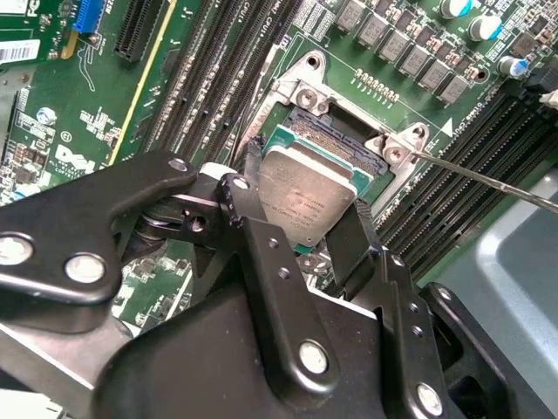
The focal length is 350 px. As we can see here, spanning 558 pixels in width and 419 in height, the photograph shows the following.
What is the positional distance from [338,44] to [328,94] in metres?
0.020

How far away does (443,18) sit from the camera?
13.2cm

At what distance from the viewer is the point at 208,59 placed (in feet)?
0.465

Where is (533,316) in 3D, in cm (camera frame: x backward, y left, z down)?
(-13.7, -10.3, 4.4)

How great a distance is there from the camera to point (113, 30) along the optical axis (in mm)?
140

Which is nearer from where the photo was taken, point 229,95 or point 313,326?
point 313,326

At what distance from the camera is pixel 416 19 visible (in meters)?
0.132

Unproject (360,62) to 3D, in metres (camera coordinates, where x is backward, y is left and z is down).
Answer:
(-0.140, -0.034, -0.059)

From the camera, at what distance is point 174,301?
0.684 feet

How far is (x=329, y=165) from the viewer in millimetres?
143

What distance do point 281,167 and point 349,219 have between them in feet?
0.120

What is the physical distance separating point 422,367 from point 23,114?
18.9 centimetres

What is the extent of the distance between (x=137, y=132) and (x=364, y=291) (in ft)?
0.351

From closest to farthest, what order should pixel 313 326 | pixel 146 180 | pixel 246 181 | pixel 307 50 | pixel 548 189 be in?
1. pixel 313 326
2. pixel 146 180
3. pixel 246 181
4. pixel 307 50
5. pixel 548 189

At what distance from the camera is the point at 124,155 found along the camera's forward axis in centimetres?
14.1

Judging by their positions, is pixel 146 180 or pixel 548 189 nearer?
pixel 146 180

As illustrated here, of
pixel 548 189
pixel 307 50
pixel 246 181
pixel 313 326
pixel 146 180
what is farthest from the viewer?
pixel 548 189

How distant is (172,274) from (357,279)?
11.8 cm

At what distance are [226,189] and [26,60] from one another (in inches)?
3.31

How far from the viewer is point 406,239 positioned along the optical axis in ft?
0.582

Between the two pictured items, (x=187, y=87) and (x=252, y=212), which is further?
(x=187, y=87)

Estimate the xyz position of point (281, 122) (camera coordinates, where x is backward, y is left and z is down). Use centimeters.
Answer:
(-15.4, -0.1, -3.8)

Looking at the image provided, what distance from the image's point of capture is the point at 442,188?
0.164 m
